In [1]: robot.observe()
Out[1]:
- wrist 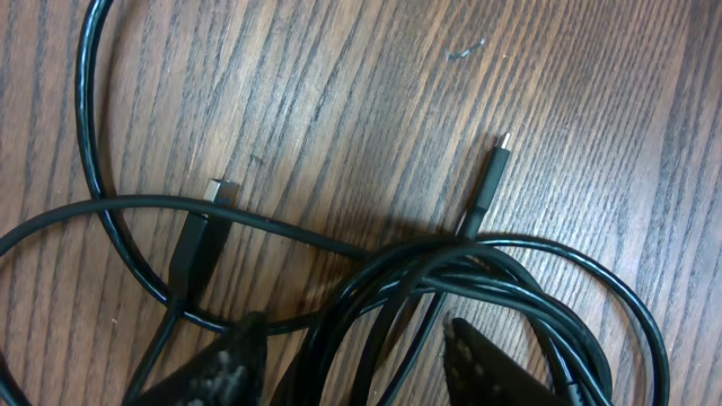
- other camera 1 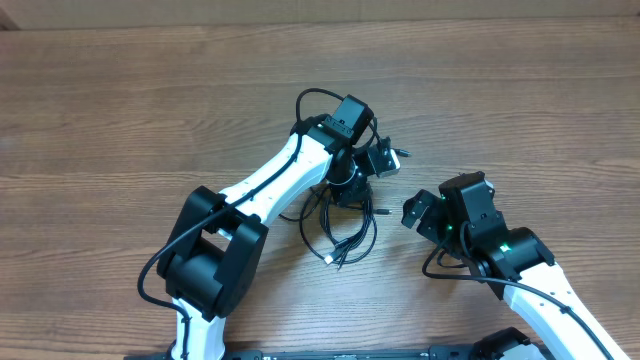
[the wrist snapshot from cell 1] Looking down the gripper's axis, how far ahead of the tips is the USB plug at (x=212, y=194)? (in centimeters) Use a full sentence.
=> The approach depth from the fingertips to the USB plug at (x=212, y=194) is about 4.8 cm.
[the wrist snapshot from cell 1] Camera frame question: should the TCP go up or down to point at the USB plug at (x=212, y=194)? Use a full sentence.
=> To aim directly at the USB plug at (x=212, y=194), the end effector must shift, in its own camera frame, up.
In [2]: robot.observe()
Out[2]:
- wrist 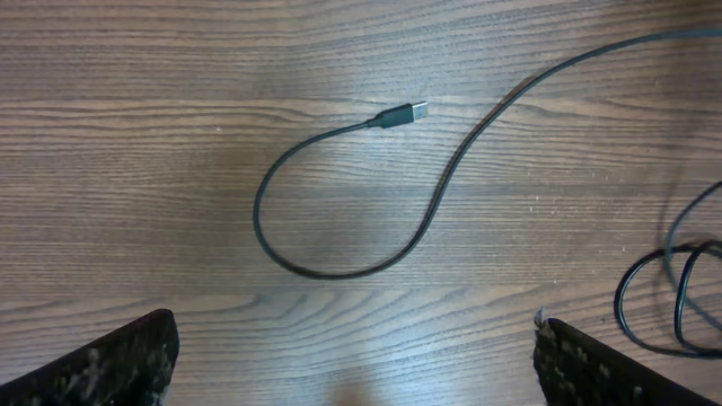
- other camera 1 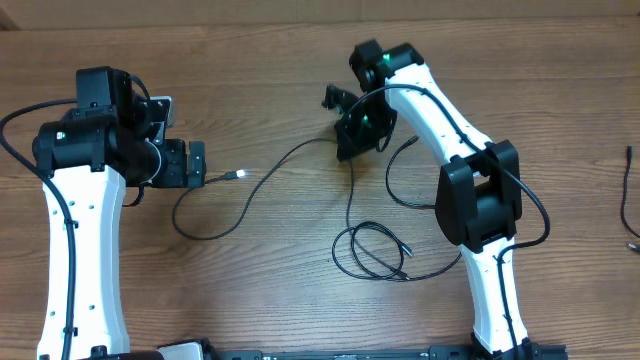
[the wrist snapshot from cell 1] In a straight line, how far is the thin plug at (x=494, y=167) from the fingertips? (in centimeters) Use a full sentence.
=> The thin plug at (x=494, y=167) sits 8.0 cm from the gripper's fingertips.
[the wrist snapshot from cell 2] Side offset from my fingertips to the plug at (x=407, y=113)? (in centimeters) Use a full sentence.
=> The arm's lateral step to align the jaws with the plug at (x=407, y=113) is 3.7 cm to the right.
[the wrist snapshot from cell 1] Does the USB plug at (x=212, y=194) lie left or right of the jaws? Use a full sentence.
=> In the photo, the USB plug at (x=212, y=194) is found to the left of the gripper.
